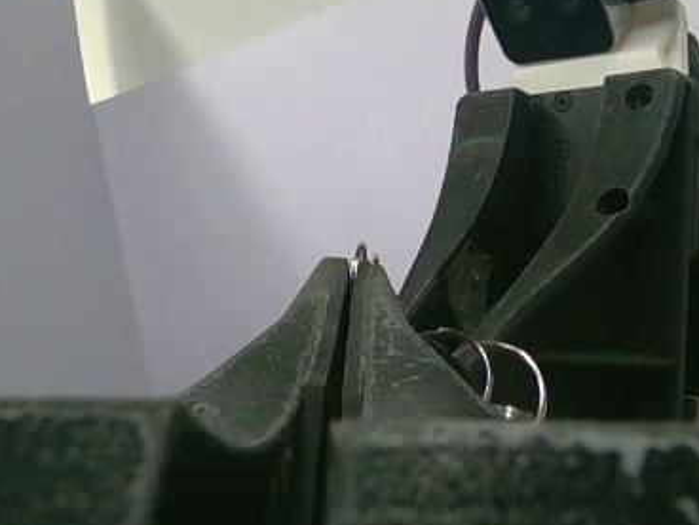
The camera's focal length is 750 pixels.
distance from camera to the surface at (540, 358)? 17.0 centimetres.
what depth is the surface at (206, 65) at 102.0 centimetres.
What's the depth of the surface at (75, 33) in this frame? 107.8 centimetres.
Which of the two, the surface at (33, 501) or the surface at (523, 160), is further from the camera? The surface at (523, 160).
